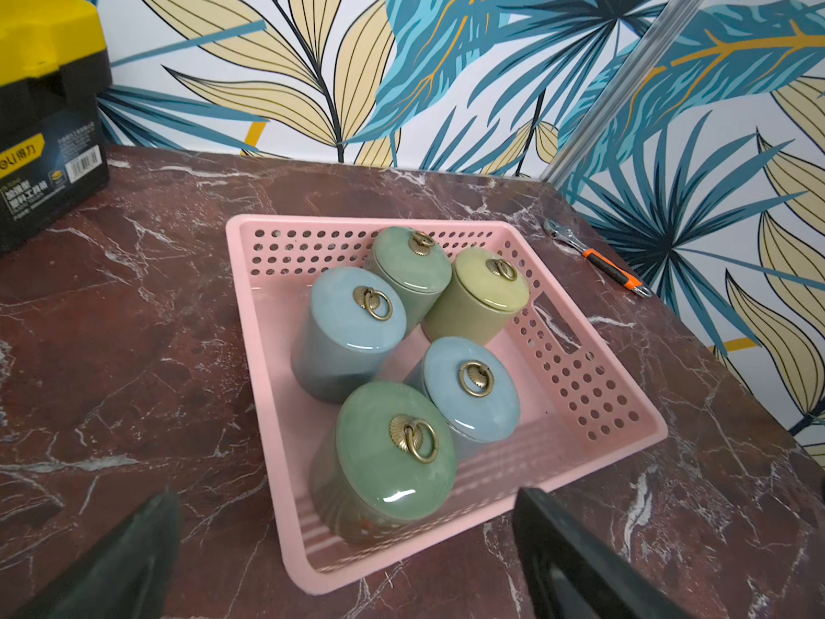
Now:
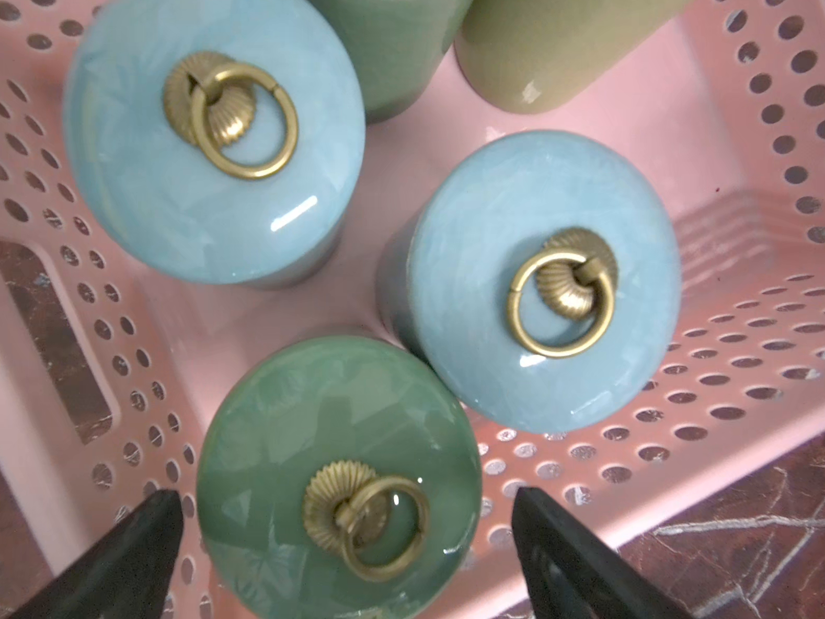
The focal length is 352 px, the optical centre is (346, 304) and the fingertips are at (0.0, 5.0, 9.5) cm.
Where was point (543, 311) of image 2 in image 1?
[470, 381]
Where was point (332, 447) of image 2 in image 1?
[400, 409]
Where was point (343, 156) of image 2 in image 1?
[401, 327]
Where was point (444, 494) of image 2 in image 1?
[443, 439]
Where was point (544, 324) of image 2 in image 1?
[471, 385]
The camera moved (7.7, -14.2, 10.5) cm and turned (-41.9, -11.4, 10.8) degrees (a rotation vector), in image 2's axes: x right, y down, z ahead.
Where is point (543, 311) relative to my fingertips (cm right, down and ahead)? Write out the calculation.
Same point in image 1: (470, 381)
Lens distortion: small
With the camera's turn undone = (470, 381) rotated by (41.9, 11.4, -10.8) degrees = (574, 55)
Parallax in y = 55 - 311 = -256 px
Pixels from centre = 55 - 304 = -249 px
Depth = (focal length * move down - pixels from centre * move ahead) / parallax = (352 * (-14.2) - (-249) * 10.5) / (-256) = (-4998.4 - (-2614.5)) / (-256) = -2383.9 / (-256) = 9.3 cm
Right of the camera = (x - centre x) * depth / focal length = (543 - 346) * 9.3 / 352 = 5.2 cm
Down from the camera = (y - centre y) * depth / focal length = (311 - 304) * 9.3 / 352 = 0.2 cm
From the fingertips = (right, down, depth) - fingertips = (5.2, 0.2, 9.3) - (0.0, 5.0, 9.5) = (5.2, -4.8, -0.2) cm
Between the fingers? no
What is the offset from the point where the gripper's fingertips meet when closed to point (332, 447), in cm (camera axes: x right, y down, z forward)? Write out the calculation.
Same point in image 1: (400, 409)
Lens distortion: small
With the camera's turn undone = (400, 409) rotated by (41.9, 11.4, -10.8) degrees = (479, 114)
Parallax in y = 114 - 447 = -333 px
Pixels from centre = 114 - 304 = -190 px
Depth = (focal length * move down - pixels from centre * move ahead) / parallax = (352 * (-14.2) - (-190) * 10.5) / (-333) = (-4998.4 - (-1995)) / (-333) = -3003.4 / (-333) = 9.0 cm
Right of the camera ≈ -0.4 cm
Down from the camera ≈ 3.4 cm
From the fingertips = (right, down, depth) - fingertips = (-0.4, 3.4, 9.0) - (0.0, 5.0, 9.5) = (-0.4, -1.6, -0.5) cm
Between the fingers? maybe
